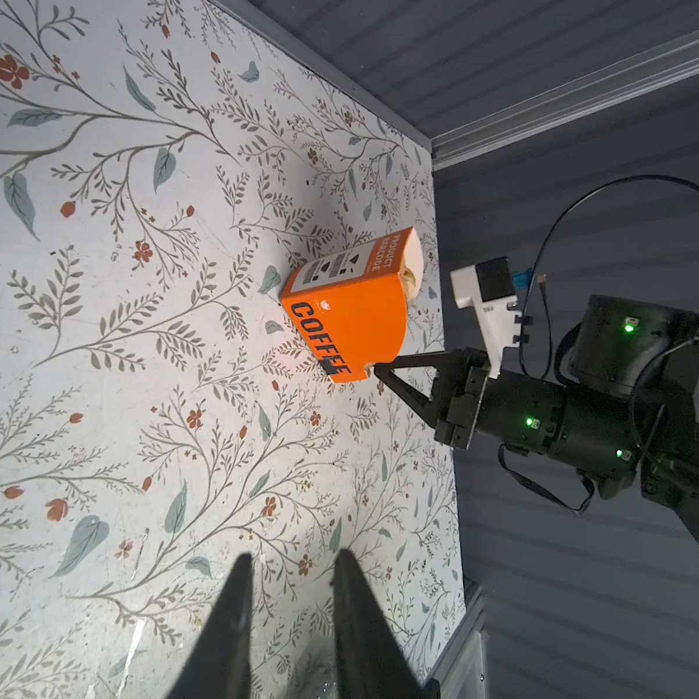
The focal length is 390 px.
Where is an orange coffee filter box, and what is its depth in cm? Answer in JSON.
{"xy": [345, 297], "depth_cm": 31.6}
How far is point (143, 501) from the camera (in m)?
0.254
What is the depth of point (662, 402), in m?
0.268
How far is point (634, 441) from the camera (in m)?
0.276
